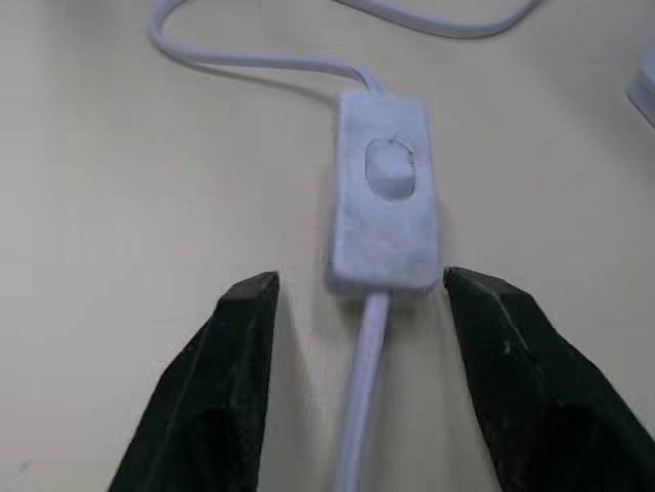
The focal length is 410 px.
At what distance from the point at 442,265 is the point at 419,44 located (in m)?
0.12

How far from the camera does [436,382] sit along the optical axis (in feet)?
0.32

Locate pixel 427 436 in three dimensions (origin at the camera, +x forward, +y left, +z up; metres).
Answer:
(0.089, -0.023, -0.042)

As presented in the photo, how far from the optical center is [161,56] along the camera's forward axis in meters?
0.16

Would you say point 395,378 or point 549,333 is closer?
point 549,333

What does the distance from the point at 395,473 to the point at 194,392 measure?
1.95 inches

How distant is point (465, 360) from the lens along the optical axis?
3.35 inches

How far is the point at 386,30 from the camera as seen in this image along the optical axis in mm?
182

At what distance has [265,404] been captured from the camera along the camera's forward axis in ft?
0.27

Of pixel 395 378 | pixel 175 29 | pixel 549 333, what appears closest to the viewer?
pixel 549 333

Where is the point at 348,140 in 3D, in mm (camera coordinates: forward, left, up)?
(106, -7, 27)

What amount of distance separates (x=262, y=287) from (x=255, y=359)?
0.02 meters

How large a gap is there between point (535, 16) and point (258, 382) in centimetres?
21.8

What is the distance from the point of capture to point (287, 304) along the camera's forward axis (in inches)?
4.17

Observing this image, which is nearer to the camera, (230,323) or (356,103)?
(230,323)

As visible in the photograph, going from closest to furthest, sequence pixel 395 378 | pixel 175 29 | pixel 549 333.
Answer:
pixel 549 333
pixel 395 378
pixel 175 29

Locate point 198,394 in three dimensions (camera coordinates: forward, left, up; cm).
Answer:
(6.1, 1.9, -2.3)

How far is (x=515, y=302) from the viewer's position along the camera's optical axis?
75 mm

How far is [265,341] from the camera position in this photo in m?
0.08

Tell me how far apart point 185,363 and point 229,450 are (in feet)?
0.05

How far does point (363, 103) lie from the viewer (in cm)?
11.2

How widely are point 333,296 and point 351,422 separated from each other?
0.118 ft
